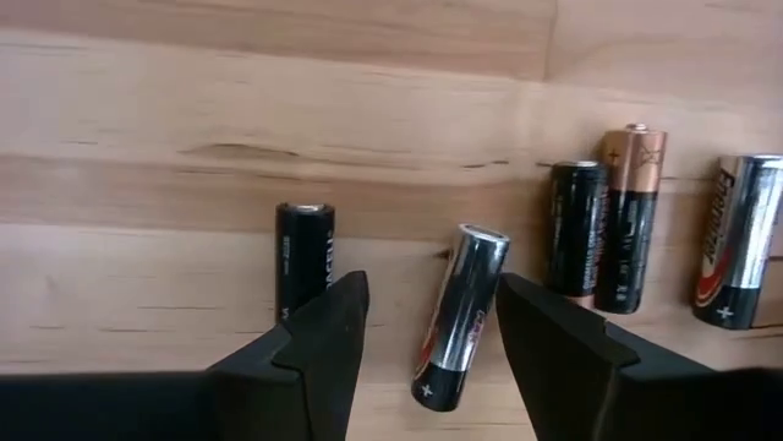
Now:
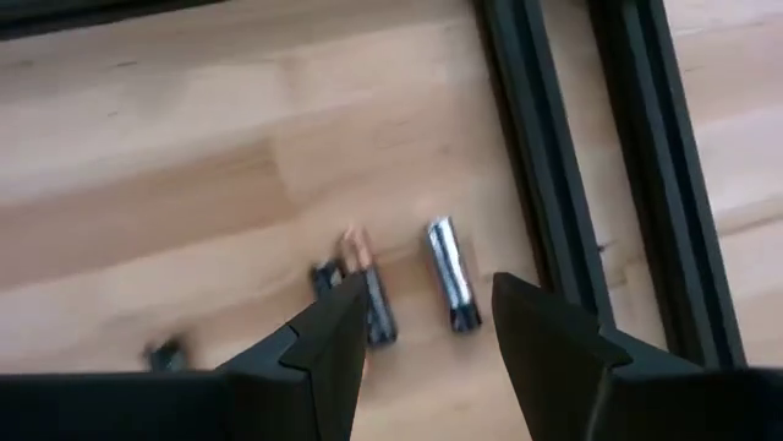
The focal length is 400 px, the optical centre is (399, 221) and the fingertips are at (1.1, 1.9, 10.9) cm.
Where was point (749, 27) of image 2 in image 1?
out of view
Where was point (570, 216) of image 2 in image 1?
out of view
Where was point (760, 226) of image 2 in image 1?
out of view
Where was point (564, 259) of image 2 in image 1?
out of view
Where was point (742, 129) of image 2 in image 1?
out of view
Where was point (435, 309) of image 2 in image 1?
[683, 276]
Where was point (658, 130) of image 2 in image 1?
out of view
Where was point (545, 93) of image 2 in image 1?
out of view
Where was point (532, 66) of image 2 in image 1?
out of view
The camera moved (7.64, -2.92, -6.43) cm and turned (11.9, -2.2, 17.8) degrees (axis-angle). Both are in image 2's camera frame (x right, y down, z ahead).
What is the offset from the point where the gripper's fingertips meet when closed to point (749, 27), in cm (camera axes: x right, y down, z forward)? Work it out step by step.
Same point in image 1: out of view, so can't triangulate
Depth ≈ 18.8 cm
Right of the camera ≈ 16.6 cm
Down from the camera ≈ -9.2 cm
Offset = (right, down, depth) - fingertips = (16.6, -9.2, 18.8) - (1.1, 1.9, 10.9) = (15.5, -11.1, 7.9) cm
Between the fingers? no
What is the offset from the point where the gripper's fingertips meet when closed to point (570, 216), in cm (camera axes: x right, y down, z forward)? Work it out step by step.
Same point in image 1: out of view, so can't triangulate
Depth ≈ 17.3 cm
Right of the camera = (x - centre x) * depth / focal length = (570 - 399) * 17.3 / 400 = 7.4 cm
Down from the camera = (y - centre y) * depth / focal length = (216 - 221) * 17.3 / 400 = -0.2 cm
Offset = (right, down, depth) - fingertips = (7.4, -0.2, 17.3) - (1.1, 1.9, 10.9) = (6.3, -2.1, 6.4) cm
Between the fingers? no
